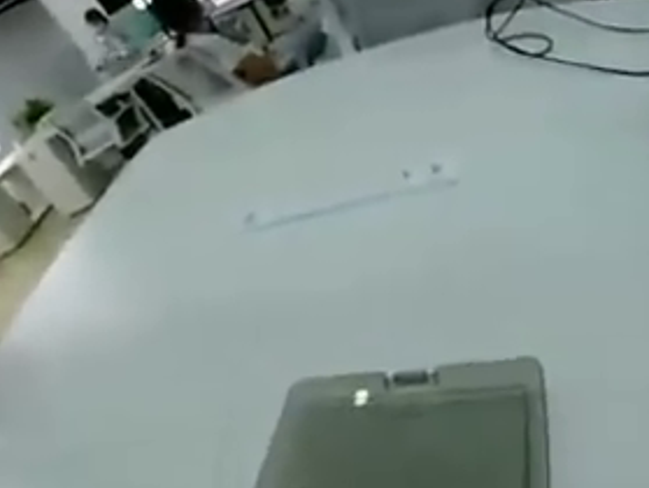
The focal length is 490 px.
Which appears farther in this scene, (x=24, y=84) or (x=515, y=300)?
(x=24, y=84)

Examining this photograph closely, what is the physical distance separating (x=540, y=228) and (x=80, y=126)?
3.608m

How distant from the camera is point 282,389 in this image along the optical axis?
0.357 metres

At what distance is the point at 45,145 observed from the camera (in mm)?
3355

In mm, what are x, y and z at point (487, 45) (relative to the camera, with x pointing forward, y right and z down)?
(771, 287, -351)

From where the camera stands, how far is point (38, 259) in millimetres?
3558

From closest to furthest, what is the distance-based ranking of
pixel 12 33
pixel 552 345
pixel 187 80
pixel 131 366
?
pixel 552 345 → pixel 131 366 → pixel 187 80 → pixel 12 33

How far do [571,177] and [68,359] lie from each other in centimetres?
59.4

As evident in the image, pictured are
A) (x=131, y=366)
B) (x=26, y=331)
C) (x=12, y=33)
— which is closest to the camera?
(x=131, y=366)

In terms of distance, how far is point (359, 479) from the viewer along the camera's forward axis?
246 millimetres

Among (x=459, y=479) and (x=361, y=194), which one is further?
(x=361, y=194)

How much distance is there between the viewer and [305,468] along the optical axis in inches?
10.37

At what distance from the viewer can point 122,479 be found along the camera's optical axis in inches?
13.46

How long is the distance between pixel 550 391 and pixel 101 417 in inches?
15.53

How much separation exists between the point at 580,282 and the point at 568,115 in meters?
0.271

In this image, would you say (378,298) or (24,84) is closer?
(378,298)

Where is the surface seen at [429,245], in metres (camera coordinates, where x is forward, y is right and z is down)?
(0.423, 0.091, -0.002)

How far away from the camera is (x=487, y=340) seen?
1.051 ft

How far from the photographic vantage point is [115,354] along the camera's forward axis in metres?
0.496

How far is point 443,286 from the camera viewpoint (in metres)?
0.376

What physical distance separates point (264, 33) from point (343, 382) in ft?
9.553

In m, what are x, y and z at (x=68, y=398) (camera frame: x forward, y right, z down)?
(0.466, -0.279, 0.162)

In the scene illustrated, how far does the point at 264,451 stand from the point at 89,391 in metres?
0.253
